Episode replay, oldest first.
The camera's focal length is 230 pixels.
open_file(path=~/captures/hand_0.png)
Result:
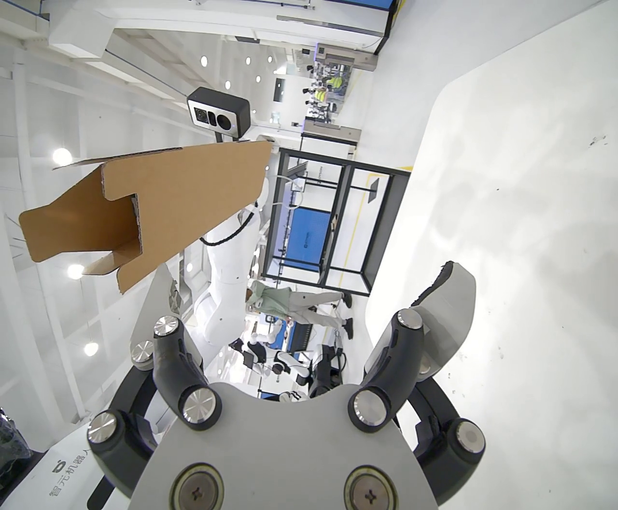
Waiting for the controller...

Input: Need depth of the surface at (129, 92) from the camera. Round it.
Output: In this image, the depth of the surface at (129, 92) is roughly 338 cm.
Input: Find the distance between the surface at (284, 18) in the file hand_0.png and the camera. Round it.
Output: The range from the camera to the surface at (284, 18) in the file hand_0.png is 299 cm.
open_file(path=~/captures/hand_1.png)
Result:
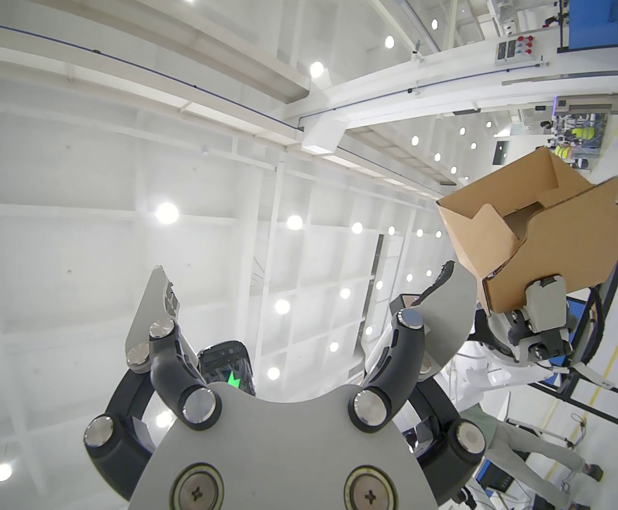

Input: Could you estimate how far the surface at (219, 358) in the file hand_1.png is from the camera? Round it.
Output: The surface at (219, 358) in the file hand_1.png has a depth from the camera of 63 cm.
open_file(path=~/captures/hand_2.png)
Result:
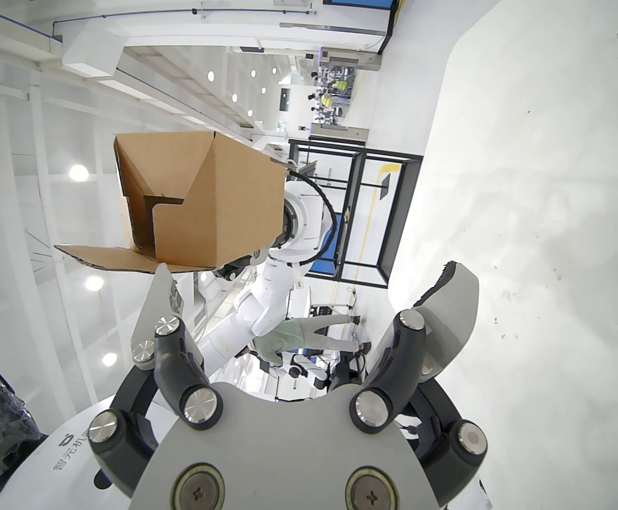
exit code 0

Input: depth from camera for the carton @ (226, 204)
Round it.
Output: The image puts the carton @ (226, 204) at a depth of 14 cm.
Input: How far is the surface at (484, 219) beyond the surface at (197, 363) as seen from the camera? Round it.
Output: Depth-wise, the surface at (484, 219) exceeds the surface at (197, 363) by 22 cm.
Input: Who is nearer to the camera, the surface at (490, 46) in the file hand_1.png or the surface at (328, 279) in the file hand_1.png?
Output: The surface at (490, 46) in the file hand_1.png and the surface at (328, 279) in the file hand_1.png differ in depth, and the closer of them is the surface at (490, 46) in the file hand_1.png.
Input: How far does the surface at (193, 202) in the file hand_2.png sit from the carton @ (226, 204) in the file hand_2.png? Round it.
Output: Between the carton @ (226, 204) in the file hand_2.png and the surface at (193, 202) in the file hand_2.png, the distance is 2 cm.
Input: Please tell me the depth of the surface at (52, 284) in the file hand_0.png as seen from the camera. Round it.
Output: Relative to the camera, the surface at (52, 284) in the file hand_0.png sits at a depth of 292 cm.
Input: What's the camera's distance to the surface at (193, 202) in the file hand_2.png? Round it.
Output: The camera sees the surface at (193, 202) in the file hand_2.png at a depth of 13 cm.
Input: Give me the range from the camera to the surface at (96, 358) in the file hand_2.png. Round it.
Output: The range from the camera to the surface at (96, 358) in the file hand_2.png is 344 cm.
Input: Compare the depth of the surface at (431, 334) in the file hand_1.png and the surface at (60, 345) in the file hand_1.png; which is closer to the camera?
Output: Between the surface at (431, 334) in the file hand_1.png and the surface at (60, 345) in the file hand_1.png, the lens is nearest to the surface at (431, 334) in the file hand_1.png.
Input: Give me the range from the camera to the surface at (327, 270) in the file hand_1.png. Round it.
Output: The camera is separated from the surface at (327, 270) in the file hand_1.png by 467 cm.
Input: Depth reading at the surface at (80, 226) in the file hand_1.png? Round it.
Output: Along the camera's viewing axis, the surface at (80, 226) in the file hand_1.png is 269 cm out.
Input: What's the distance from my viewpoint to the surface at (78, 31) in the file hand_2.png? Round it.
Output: The surface at (78, 31) in the file hand_2.png appears at a camera distance of 228 cm.
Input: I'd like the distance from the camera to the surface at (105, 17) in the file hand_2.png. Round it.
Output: The range from the camera to the surface at (105, 17) in the file hand_2.png is 240 cm.
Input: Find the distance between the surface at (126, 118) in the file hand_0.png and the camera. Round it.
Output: The surface at (126, 118) in the file hand_0.png appears at a camera distance of 343 cm.
